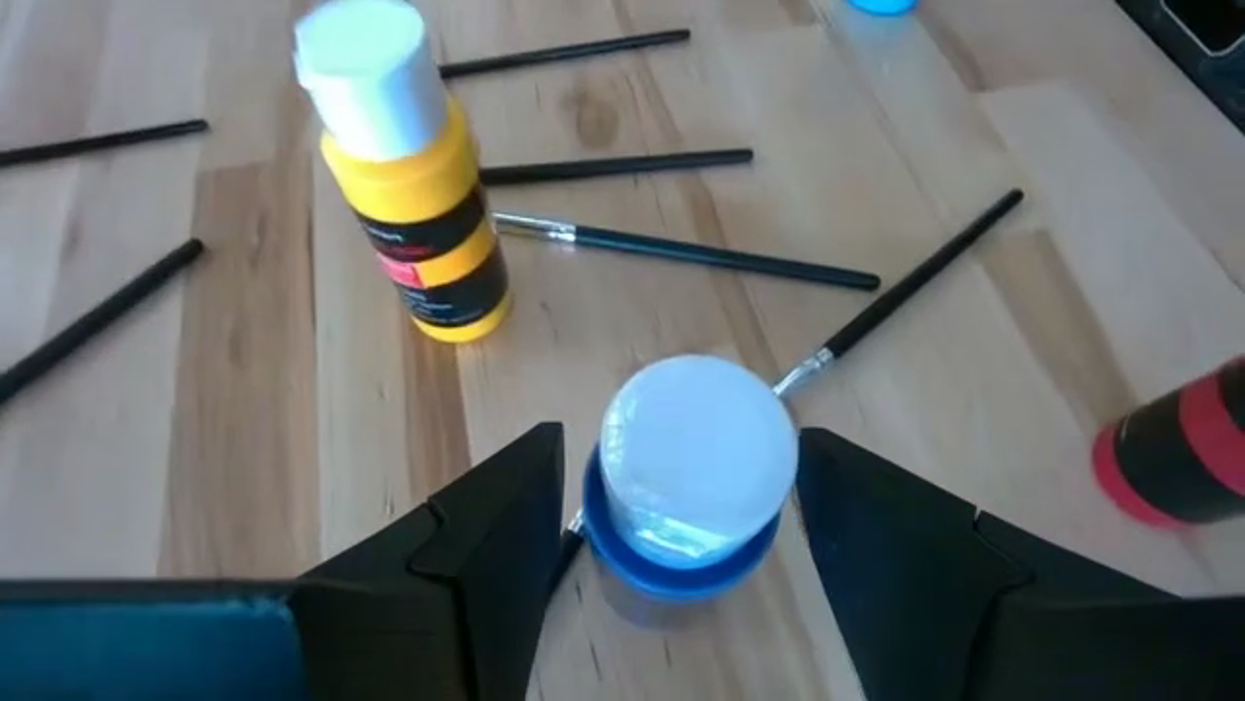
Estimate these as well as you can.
**Assuming the red bottle near 1177,448 stays put, should the yellow bottle near 421,185 be carried down or up in the picture to reach it?**
down

**In terms of width, is the small blue bottle near 693,485 smaller than 0.01 m? (yes/no)**
no

**Looking at this image, is the small blue bottle near 693,485 placed to the right or the left of the red bottle near 1177,448?**
left

**How must the small blue bottle near 693,485 translate in the camera frame (left/right, up/down, forward/back) to arrive where the yellow bottle near 421,185 is? Measure in m.**
0.055 left, 0.055 up and 0.059 forward

**The red bottle near 1177,448 is the goal; which way does the small blue bottle near 693,485 move relative to the camera: farther or closer?**
farther

